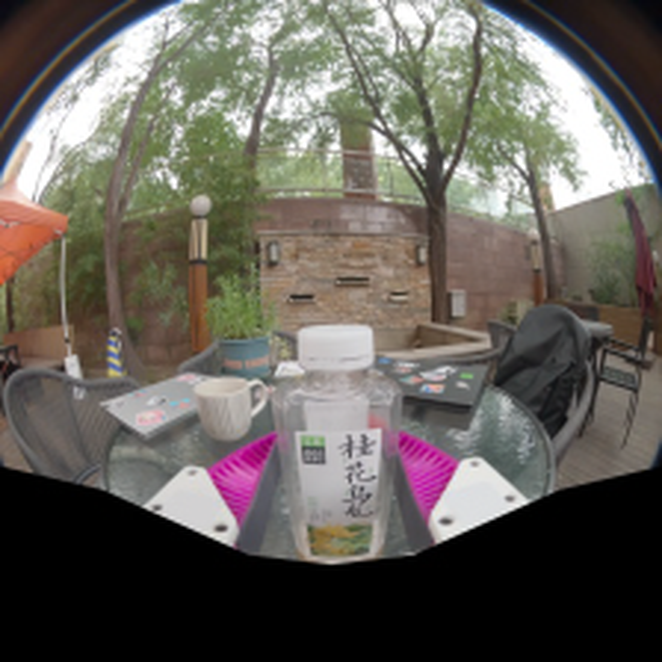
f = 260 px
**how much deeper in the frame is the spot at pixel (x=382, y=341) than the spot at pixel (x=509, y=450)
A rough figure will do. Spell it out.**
three hundred forty-nine centimetres

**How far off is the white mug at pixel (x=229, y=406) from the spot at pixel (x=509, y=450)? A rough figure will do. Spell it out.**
forty-one centimetres

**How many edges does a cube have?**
A cube has 12 edges.

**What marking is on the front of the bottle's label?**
Large dark Chinese characters

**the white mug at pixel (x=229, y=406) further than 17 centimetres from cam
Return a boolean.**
true

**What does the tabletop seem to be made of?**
The tabletop seems to be made of glass.

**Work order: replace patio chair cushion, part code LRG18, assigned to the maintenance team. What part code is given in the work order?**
The part code in the work order is LRG18.

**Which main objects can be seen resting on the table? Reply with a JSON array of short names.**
["bottle", "mug", "potted plant", "laptop with stickers", "dark laptop with stickers"]

